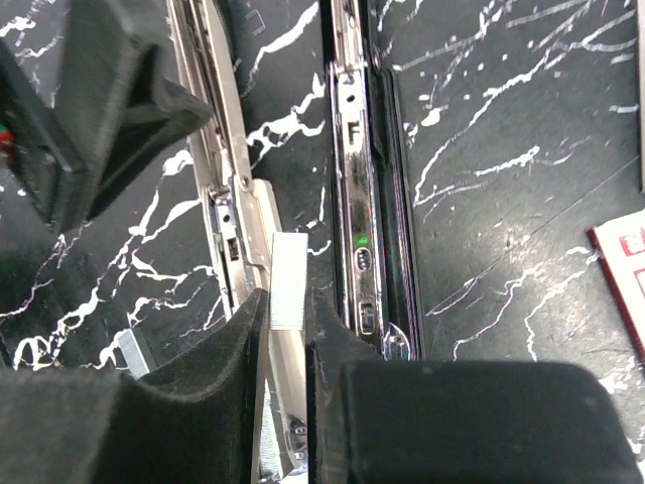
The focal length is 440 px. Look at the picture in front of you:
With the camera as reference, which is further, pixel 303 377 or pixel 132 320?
pixel 132 320

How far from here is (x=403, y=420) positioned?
3.2 centimetres

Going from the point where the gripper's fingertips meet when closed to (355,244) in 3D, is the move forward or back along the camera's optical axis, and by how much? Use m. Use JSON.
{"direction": "forward", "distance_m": 0.035}

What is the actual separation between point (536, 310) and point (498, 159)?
6.7 centimetres

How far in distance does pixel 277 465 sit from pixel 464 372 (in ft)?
0.60

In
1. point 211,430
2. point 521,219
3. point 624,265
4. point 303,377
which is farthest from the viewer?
point 303,377

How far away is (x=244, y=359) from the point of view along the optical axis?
87mm

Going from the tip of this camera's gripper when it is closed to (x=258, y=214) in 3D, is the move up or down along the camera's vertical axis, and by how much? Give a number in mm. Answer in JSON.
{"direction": "up", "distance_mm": 33}

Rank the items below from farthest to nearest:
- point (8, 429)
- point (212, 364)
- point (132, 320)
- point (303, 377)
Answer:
point (132, 320) → point (303, 377) → point (212, 364) → point (8, 429)

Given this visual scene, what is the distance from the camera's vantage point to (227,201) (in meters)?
0.21

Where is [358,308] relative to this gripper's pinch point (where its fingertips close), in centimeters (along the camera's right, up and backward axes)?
(2.7, -0.8, -3.2)

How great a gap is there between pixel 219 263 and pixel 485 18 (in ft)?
0.55

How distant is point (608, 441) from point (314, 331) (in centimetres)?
7.4

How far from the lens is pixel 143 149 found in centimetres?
17.3

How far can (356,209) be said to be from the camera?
18.6cm

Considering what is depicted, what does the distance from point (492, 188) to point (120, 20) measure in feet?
0.53

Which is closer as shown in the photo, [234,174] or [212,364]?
[212,364]

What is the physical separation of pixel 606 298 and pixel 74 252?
0.29 metres

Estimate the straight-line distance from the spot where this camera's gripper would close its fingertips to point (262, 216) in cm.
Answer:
8.4

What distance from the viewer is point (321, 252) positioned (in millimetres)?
220

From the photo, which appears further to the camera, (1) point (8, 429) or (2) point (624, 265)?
(2) point (624, 265)

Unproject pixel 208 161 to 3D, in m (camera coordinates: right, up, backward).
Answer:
(-0.058, 0.040, -0.218)

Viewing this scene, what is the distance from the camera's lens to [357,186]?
0.613 ft

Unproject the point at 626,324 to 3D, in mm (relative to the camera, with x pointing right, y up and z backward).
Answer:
(118, -32, -171)

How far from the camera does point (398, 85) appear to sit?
0.21 metres

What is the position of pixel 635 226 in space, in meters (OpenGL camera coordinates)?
(0.117, 0.006, -0.165)

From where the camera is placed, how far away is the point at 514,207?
0.19m
